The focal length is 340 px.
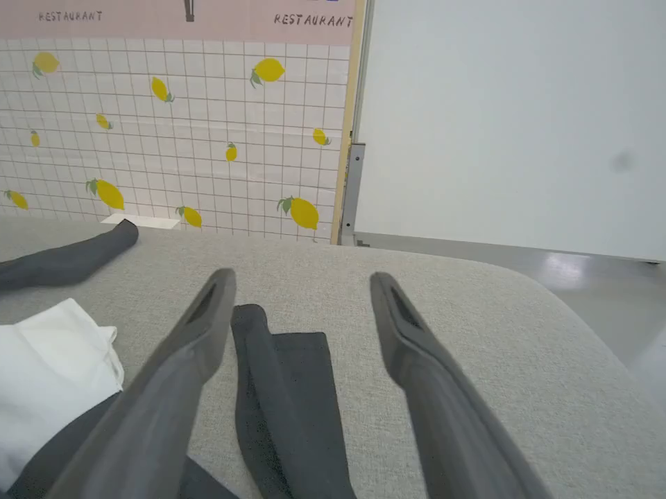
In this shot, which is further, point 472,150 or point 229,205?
point 472,150

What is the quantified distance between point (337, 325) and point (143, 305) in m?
0.18

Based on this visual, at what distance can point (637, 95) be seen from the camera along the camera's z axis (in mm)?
1006

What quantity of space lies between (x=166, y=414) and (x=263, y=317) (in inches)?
9.72

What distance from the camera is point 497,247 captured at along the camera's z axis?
126.8cm

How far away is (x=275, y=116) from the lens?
0.86 metres

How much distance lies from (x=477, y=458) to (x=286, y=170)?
0.92 metres

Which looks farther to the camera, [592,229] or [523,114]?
[592,229]

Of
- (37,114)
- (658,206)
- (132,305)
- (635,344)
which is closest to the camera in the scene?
(132,305)

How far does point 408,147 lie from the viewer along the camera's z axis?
42.72 inches

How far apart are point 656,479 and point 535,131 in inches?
40.29

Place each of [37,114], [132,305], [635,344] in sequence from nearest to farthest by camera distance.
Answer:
1. [132,305]
2. [37,114]
3. [635,344]

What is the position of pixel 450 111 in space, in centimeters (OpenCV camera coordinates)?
(33.5, -40.0, 103.4)

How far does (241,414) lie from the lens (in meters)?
0.23

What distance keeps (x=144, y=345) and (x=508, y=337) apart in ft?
1.08

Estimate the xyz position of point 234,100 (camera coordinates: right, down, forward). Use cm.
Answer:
(-25.3, -38.2, 84.9)

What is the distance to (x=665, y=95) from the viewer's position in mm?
1002

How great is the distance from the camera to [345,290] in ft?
1.25

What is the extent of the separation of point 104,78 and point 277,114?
18.51 inches

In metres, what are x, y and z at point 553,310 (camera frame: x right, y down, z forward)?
(0.239, 0.067, 0.405)

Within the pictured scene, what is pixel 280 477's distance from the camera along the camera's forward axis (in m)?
0.20

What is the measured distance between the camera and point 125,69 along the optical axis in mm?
812

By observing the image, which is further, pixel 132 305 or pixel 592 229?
pixel 592 229
